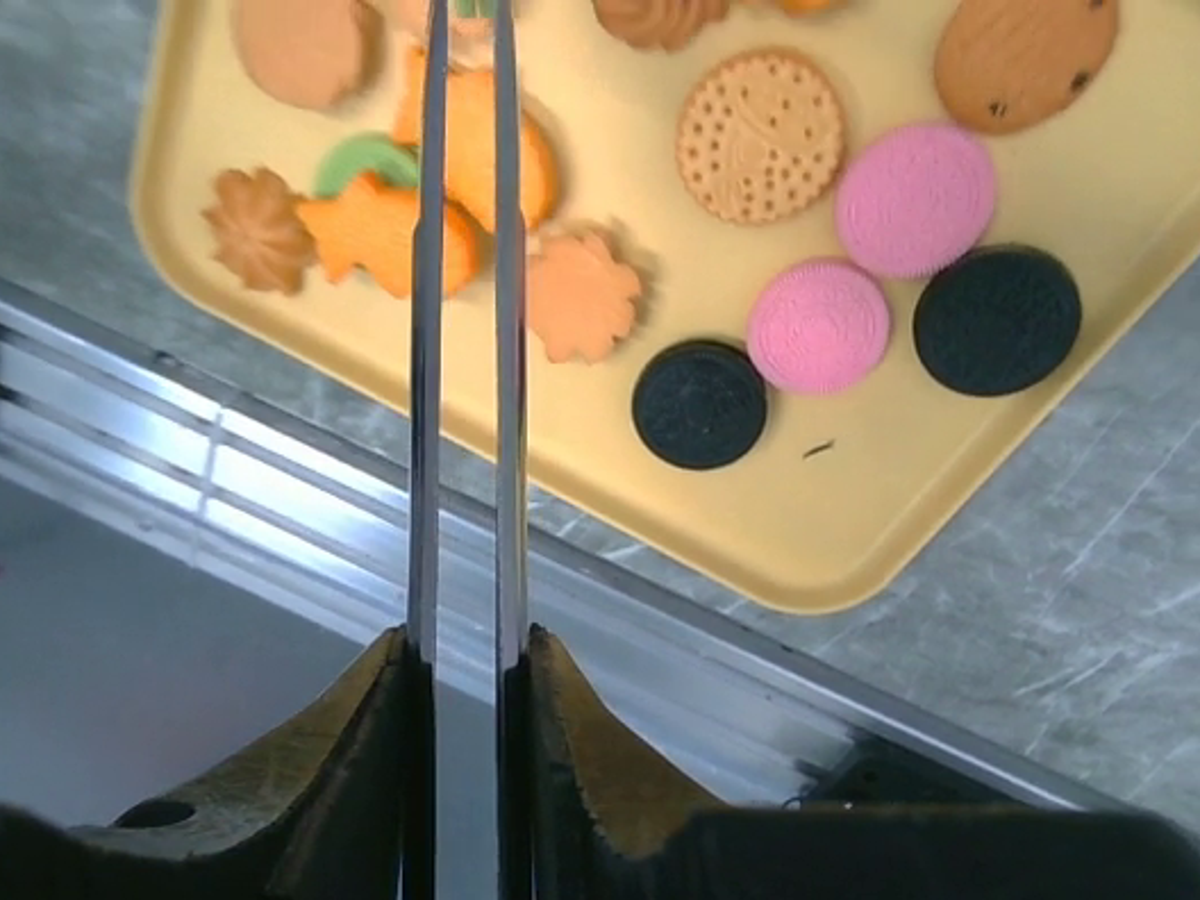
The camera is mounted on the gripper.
Using only one horizontal arrow key, which one, left or right, walks a crosshair from the orange cookie located at <760, 135> onto the green cookie located at <360, 153>? Left.
Want the green cookie located at <360, 153> farther from the image centre? Push it from which side, right or left? Right.
